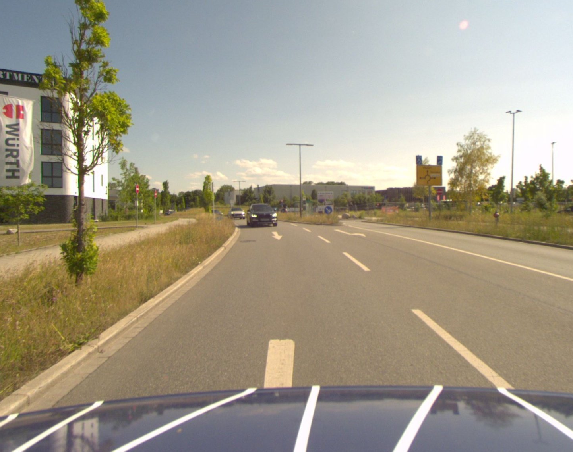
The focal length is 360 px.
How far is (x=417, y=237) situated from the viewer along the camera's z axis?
16168 millimetres

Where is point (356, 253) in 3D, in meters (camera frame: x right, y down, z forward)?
(2.26, 0.85, 11.35)

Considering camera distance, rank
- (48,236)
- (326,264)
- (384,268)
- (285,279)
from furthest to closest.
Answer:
(48,236) → (326,264) → (384,268) → (285,279)

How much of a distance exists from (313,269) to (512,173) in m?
31.8

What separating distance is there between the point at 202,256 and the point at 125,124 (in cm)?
386

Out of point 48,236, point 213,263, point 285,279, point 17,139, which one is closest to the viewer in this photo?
point 285,279

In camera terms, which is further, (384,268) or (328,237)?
(328,237)

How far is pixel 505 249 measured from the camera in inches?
463

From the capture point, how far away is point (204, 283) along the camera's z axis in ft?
26.3

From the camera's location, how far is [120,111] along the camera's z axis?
6.69 m

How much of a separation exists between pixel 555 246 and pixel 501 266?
15.4 feet

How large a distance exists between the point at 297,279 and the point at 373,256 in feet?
11.5

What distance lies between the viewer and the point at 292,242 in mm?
15322

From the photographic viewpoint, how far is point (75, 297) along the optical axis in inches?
241

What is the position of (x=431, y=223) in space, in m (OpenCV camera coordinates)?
(9.53, -0.16, 22.79)

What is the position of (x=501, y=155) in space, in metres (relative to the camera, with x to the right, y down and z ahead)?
(18.35, -5.98, 28.88)

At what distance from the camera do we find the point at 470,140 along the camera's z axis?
30.7 m

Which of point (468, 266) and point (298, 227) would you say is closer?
point (468, 266)

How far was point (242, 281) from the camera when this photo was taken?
810 cm

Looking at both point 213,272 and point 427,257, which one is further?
point 427,257

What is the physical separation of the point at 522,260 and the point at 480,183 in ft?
72.0

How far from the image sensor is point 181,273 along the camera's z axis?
8354 millimetres

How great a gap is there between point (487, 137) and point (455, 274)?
27.3 meters
